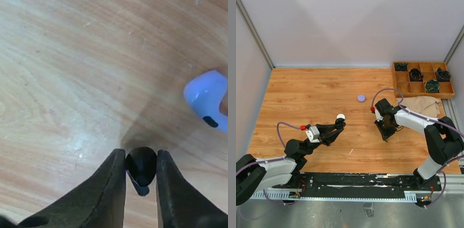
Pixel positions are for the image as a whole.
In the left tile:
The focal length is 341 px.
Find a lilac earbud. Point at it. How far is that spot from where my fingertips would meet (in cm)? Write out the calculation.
Where the fingertips would meet: pixel (141, 159), depth ~ 14.9 cm
Lilac earbud: pixel (210, 101), depth ~ 12.0 cm
Forward = object depth - fingertip depth = 12.0 - 14.9 = -2.9 cm
Right of the fingertips ~ 2.5 cm
Down from the fingertips ~ -2.4 cm
Distance = sqrt(forward**2 + right**2 + down**2) = sqrt((-2.9)**2 + 2.5**2 + (-2.4)**2) = 4.5 cm
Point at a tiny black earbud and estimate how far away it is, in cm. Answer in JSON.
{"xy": [140, 166], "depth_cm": 14.3}
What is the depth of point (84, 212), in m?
0.081
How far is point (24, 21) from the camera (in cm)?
11.6
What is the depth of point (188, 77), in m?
0.127
